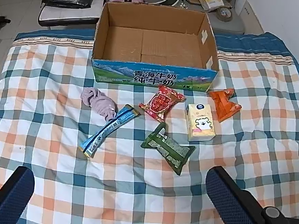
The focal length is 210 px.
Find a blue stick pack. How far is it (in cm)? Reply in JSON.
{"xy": [109, 130], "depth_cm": 51.5}
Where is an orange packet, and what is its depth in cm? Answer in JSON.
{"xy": [224, 105], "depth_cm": 52.4}
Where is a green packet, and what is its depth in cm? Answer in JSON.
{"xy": [168, 148], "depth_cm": 46.8}
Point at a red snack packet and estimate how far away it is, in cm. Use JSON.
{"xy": [162, 102], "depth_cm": 54.6}
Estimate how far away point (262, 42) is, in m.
0.652
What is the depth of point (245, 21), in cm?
113.1
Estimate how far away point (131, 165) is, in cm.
49.0
